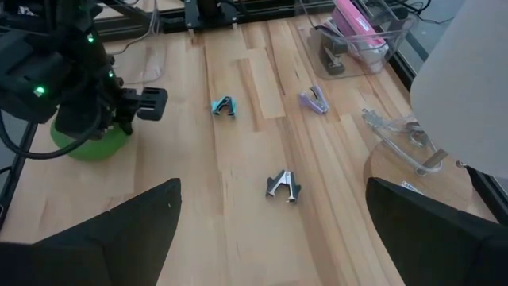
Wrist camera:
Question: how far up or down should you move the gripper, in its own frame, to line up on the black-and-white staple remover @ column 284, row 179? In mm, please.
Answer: 135 millimeters down

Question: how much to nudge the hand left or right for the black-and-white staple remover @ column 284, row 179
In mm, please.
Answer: 39 millimeters right

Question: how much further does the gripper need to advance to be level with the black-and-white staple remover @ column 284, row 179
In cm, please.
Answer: approx. 25.8 centimeters

